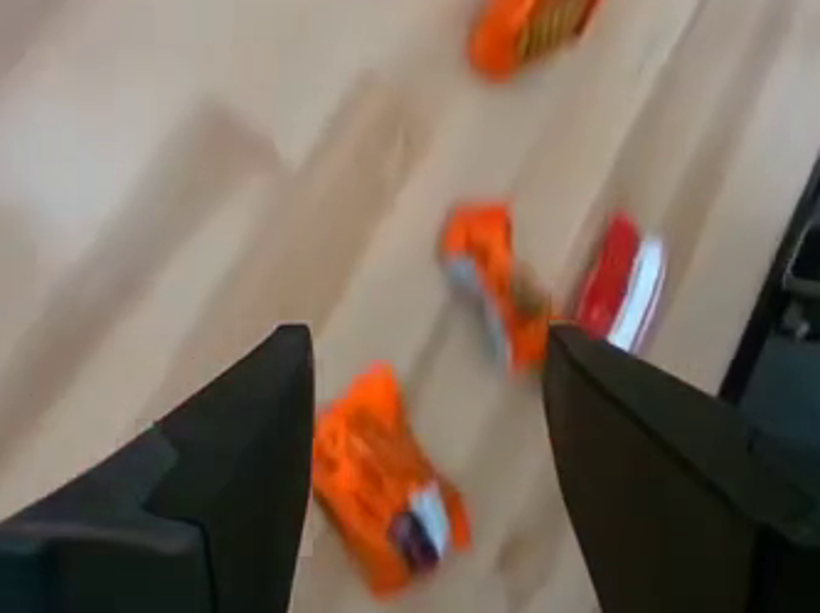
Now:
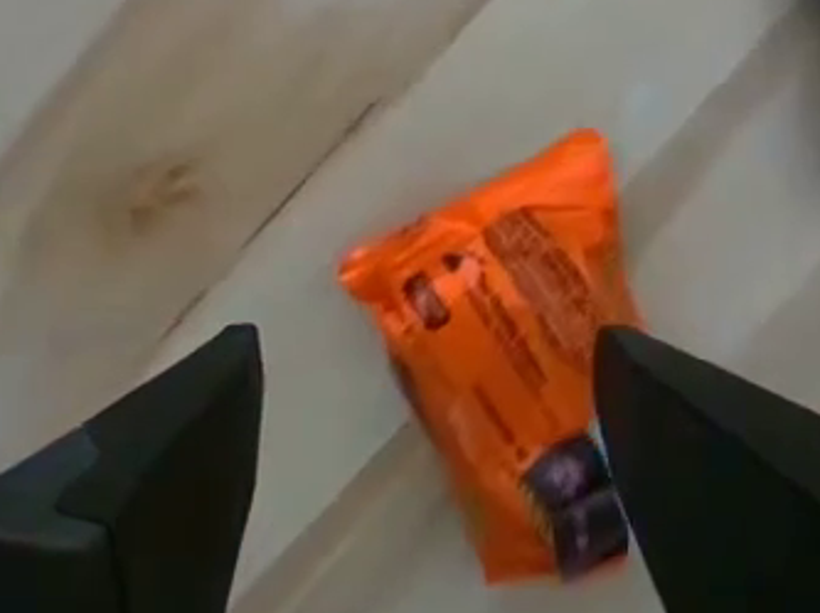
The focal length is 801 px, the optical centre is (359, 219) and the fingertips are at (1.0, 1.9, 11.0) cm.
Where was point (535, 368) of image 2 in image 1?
[380, 480]
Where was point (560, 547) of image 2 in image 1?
[410, 566]
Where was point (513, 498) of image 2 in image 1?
[385, 545]
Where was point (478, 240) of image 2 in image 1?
[344, 426]
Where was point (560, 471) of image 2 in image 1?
[401, 527]
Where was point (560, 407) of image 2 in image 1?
[394, 496]
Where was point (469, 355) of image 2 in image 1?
[350, 481]
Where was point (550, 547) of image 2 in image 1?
[405, 568]
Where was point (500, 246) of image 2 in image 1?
[354, 427]
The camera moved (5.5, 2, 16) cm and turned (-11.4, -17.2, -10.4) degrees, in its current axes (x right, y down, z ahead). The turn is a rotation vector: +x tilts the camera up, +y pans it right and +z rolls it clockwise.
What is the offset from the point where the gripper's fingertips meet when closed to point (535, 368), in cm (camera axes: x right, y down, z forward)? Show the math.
Same point in image 1: (380, 480)
Lens distortion: small
Corrected for the turn = (380, 480) rotated by (11.4, 17.2, 10.4) degrees = (588, 341)
Shift in x = 588 − 535 = 53 px
Pixels from centre = 588 − 359 = 229 px
Depth = (focal length × move right − pixels from centre × move ahead) ÷ shift = (801 × 5.5 − 229 × 16) ÷ 53 = (4405.5 − 3664) ÷ 53 = 741.5 ÷ 53 = 14.0 cm
Right of the camera = (x − centre x) × depth ÷ focal length = (535 − 359) × 14.0 ÷ 801 = 3.1 cm
Down from the camera = (y − centre y) × depth ÷ focal length = (368 − 219) × 14.0 ÷ 801 = 2.6 cm
From the fingertips = (right, down, depth) − fingertips = (3.1, 2.6, 14.0) − (1.0, 1.9, 11.0) = (2.1, 0.7, 3.0) cm
Between the fingers? no
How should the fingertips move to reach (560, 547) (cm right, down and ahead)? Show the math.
Same point in image 1: (410, 566)
Lens distortion: small
Corrected for the turn = (410, 566) rotated by (11.4, 17.2, 10.4) degrees = (601, 428)
Shift in y = 428 − 547 = -119 px
Pixels from centre = 428 − 219 = 209 px
Depth = (focal length × move down − pixels from centre × move ahead) ÷ shift = (801 × 2 − 209 × 16) ÷ (-119) = (1602 − 3344) ÷ (-119) = -1742 ÷ (-119) = 14.6 cm
Right of the camera = (x − centre x) × depth ÷ focal length = (560 − 359) × 14.6 ÷ 801 = 3.7 cm
Down from the camera = (y − centre y) × depth ÷ focal length = (547 − 219) × 14.6 ÷ 801 = 6.0 cm
From the fingertips = (right, down, depth) − fingertips = (3.7, 6.0, 14.6) − (1.0, 1.9, 11.0) = (2.7, 4.1, 3.6) cm
Between the fingers? no
